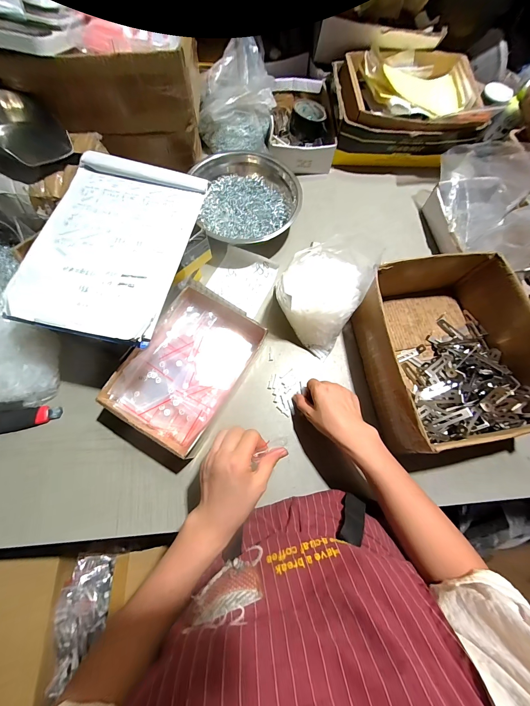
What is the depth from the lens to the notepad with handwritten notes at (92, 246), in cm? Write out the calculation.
Edges: (136, 162), (70, 332)
Real size parallel to the image plane ≈ 28.2 cm
Apparent size = √((136 − 70)² + (332 − 162)²) = 182 px
Focal length ≈ 280 px
Depth = focal length × real size ÷ apparent size = 280 × 28.2 ÷ 182 = 43.4 cm
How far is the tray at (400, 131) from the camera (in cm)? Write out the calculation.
Edges: (333, 110), (496, 110)
Real size parallel to the image plane ≈ 40.7 cm
Apparent size = 496 − 333 = 163 px
Depth = focal length × real size ÷ apparent size = 280 × 40.7 ÷ 163 = 69.9 cm
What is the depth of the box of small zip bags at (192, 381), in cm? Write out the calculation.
Edges: (227, 301), (141, 434)
Real size parallel to the image plane ≈ 28.2 cm
Apparent size = √((227 − 141)² + (434 − 301)²) = 158 px
Depth = focal length × real size ÷ apparent size = 280 × 28.2 ÷ 158 = 50.0 cm
